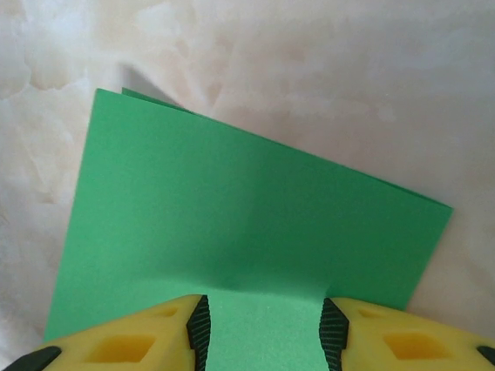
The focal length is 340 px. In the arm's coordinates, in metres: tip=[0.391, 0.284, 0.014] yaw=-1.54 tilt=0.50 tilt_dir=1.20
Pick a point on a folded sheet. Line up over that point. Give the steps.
Folded sheet: at (250, 204)
Spot straight below the gripper: (276, 303)
Gap right in the picture ≈ -0.007 m
Gap up in the picture ≈ 0.028 m
Picture right, in the arm's axes = (cos(yaw), sin(yaw)) = (cos(-1.54), sin(-1.54)) = (0.031, -1.000)
Picture up, in the arm's axes = (-sin(yaw), cos(yaw)) = (1.000, 0.031)
Move = gap right · picture right + gap up · picture up = -0.007 · (0.031, -1.000) + 0.028 · (1.000, 0.031) = (0.028, 0.008) m
Goal = tip + move = (0.391, 0.284) + (0.028, 0.008) = (0.419, 0.292) m
Distance to move = √(0.028² + 0.008²) = 0.029 m
Lined up before moving (within 0.02 m)? 0.029 ≥ 0.02, so no
